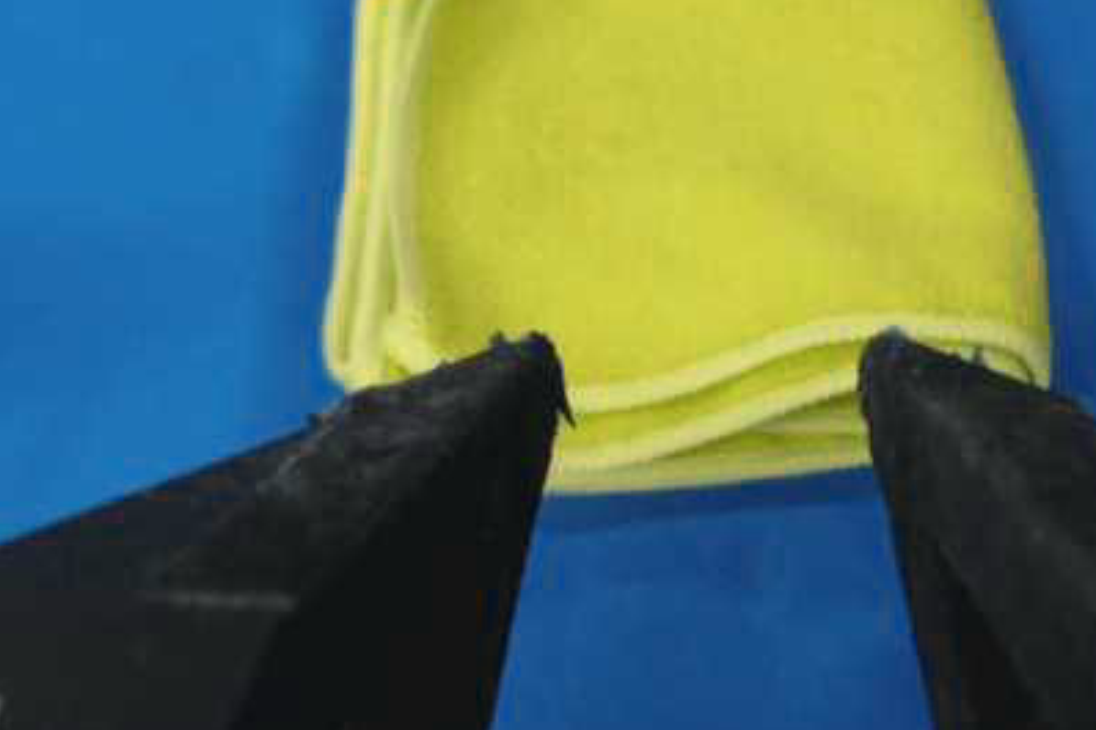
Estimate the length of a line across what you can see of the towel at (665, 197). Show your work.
Physical size ≈ 15.0 cm
Opposite edges: (339, 220), (1032, 172)
Apparent size = √((1032 − 339)² + (220 − 172)²) = 695 px
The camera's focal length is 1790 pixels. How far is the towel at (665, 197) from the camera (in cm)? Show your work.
Distance from the camera = focal length × physical size / apparent size = 1790 × 15.0 / 695 = 38.6 cm
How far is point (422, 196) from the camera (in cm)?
38.3
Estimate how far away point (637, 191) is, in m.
0.39
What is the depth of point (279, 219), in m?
0.41
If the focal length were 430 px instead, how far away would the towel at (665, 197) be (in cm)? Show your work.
Distance from the camera = focal length × physical size / apparent size = 430 × 15.0 / 695 = 9.3 cm
